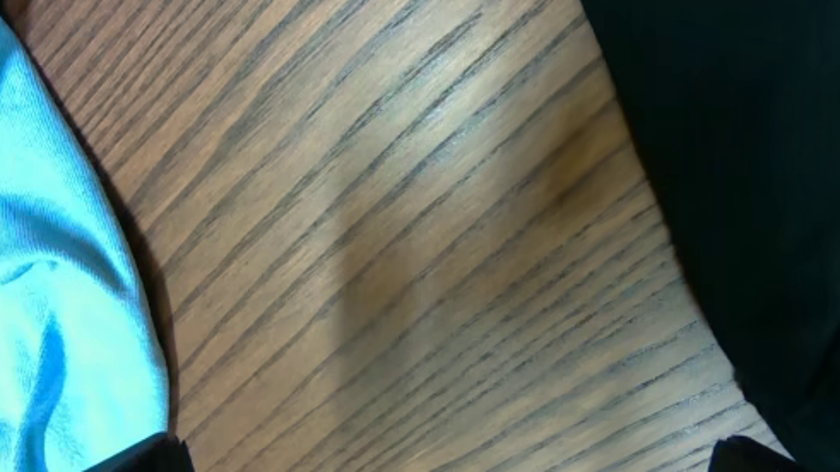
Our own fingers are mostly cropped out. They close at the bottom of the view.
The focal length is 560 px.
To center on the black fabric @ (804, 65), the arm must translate right.
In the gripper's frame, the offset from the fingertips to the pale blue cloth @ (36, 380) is 13.7 centimeters left, 4.1 centimeters down and 7.7 centimeters forward.
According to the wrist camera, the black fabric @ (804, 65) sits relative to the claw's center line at 5.9 centimeters up.
